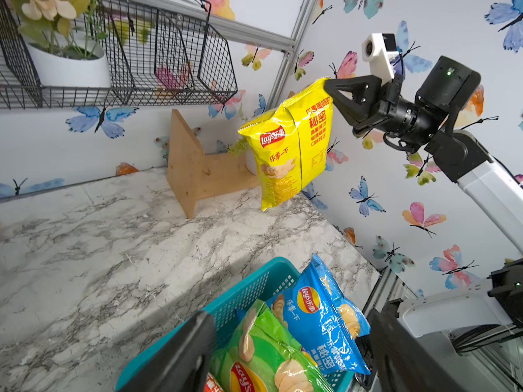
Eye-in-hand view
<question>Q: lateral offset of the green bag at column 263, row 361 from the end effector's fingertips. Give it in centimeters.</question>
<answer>Something like 4.0 centimeters to the left.</answer>
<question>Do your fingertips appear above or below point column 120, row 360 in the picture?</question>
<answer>The fingertips appear above point column 120, row 360 in the picture.</answer>
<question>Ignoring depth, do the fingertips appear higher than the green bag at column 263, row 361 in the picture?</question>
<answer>Yes.</answer>
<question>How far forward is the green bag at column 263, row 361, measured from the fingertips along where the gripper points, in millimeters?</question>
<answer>The green bag at column 263, row 361 is 120 millimeters ahead.</answer>
